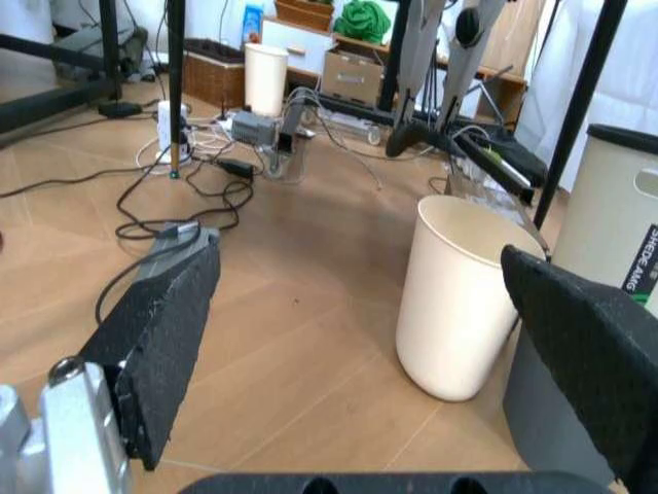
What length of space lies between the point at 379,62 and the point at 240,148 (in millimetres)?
1067

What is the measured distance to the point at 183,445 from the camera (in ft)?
1.62

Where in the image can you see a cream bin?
[463,298]

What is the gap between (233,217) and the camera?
101.8 cm

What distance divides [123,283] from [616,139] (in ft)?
2.89

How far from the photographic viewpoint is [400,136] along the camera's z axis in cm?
118.4

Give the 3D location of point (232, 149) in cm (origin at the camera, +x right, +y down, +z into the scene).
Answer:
(-40.2, -31.5, 144.0)

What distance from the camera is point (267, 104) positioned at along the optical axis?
184.7 cm

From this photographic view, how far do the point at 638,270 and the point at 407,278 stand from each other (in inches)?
13.09

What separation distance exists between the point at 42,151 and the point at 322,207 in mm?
931

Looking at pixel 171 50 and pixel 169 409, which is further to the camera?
pixel 171 50

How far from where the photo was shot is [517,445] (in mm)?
587

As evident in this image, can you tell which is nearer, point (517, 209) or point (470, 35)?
point (517, 209)

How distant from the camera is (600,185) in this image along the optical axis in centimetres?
44.9

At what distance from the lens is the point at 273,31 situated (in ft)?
7.07

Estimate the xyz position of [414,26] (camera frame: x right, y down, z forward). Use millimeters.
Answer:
(292, -542, 1088)

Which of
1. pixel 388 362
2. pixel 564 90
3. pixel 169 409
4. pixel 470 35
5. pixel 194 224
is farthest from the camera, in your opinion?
pixel 564 90

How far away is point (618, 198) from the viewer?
429 millimetres
